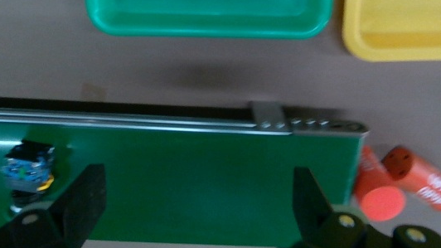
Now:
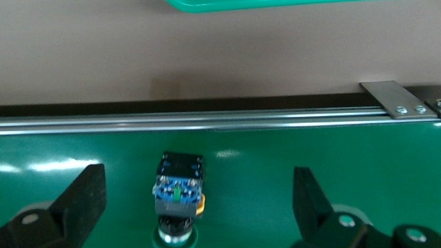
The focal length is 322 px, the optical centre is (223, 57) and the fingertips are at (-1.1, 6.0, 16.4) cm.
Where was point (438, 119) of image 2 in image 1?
[289, 133]
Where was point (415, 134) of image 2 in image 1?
[267, 143]
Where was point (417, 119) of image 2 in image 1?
[273, 132]
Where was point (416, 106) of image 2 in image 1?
[278, 122]
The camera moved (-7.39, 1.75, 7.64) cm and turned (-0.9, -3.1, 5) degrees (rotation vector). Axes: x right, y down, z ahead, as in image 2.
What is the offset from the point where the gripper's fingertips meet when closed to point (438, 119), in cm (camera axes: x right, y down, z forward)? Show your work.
Same point in image 1: (289, 133)
Lens distortion: small
Corrected for the turn = (289, 133) rotated by (0.9, 3.1, -5) degrees = (313, 122)
Disparity in x = 313 − 438 = -125 px
Pixels from centre = 313 − 223 = 90 px
Depth = (focal length × move right − pixels from centre × move ahead) / disparity = (322 × (-7.39) − 90 × 7.64) / (-125) = (-2379.58 − 687.6) / (-125) = -3067.18 / (-125) = 24.5 cm
Right of the camera ≈ 16.5 cm
Down from the camera ≈ 4.8 cm
Offset = (right, down, depth) − fingertips = (16.5, 4.8, 24.5) − (-1.1, 6.0, 16.4) = (17.6, -1.2, 8.1) cm
Would closing now pinch that exact spot? no
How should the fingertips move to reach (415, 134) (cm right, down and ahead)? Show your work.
Same point in image 1: (267, 143)
Lens distortion: small
Corrected for the turn = (267, 143) rotated by (0.9, 3.1, -5) degrees = (292, 133)
Disparity in x = 292 − 415 = -123 px
Pixels from centre = 292 − 223 = 69 px
Depth = (focal length × move right − pixels from centre × move ahead) / disparity = (322 × (-7.39) − 69 × 7.64) / (-123) = (-2379.58 − 527.16) / (-123) = -2906.74 / (-123) = 23.6 cm
Right of the camera ≈ 14.2 cm
Down from the camera ≈ 5.7 cm
Offset = (right, down, depth) − fingertips = (14.2, 5.7, 23.6) − (-1.1, 6.0, 16.4) = (15.3, -0.3, 7.2) cm
Would closing now pinch that exact spot? no
